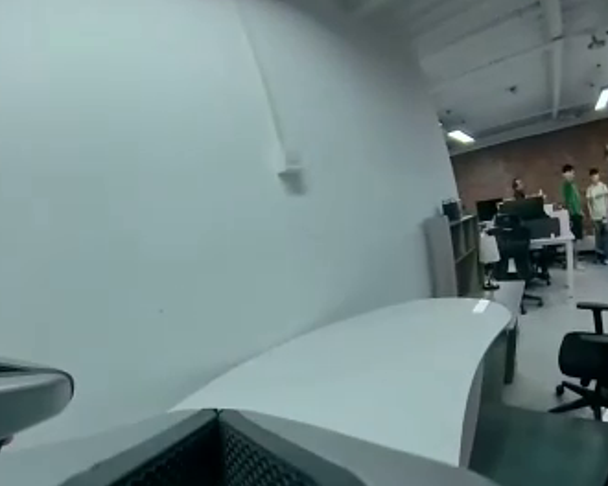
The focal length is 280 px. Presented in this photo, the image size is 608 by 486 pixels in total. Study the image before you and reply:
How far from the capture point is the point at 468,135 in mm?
4849

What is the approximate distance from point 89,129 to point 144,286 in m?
0.413

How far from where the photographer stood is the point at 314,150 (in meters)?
1.077

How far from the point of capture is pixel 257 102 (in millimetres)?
908

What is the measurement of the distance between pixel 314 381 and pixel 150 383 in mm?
398

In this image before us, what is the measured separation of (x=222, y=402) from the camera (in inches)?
21.65

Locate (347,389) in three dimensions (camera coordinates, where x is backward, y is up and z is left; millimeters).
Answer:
(-571, -309, -105)

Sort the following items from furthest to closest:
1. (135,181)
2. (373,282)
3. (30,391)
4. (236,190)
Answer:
(373,282)
(236,190)
(135,181)
(30,391)

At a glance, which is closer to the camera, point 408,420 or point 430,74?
point 408,420

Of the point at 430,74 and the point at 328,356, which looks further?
the point at 430,74

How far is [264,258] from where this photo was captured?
0.851 metres

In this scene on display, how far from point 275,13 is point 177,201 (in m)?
1.003

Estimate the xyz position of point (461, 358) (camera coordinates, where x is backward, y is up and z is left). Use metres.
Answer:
(-0.621, -0.255, -0.380)

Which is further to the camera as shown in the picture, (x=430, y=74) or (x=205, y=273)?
(x=430, y=74)

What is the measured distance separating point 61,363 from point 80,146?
0.511 m

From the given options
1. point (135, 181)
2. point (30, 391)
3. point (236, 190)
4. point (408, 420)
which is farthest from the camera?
point (236, 190)

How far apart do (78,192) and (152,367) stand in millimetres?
459

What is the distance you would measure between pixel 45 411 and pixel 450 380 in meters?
0.660

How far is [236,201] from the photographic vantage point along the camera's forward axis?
2.635ft

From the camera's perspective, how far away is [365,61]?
153.9 centimetres

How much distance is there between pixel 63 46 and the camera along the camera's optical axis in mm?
479

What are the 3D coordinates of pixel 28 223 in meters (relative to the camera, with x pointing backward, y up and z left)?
(-0.407, 0.057, 0.565)

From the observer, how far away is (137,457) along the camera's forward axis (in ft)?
0.180
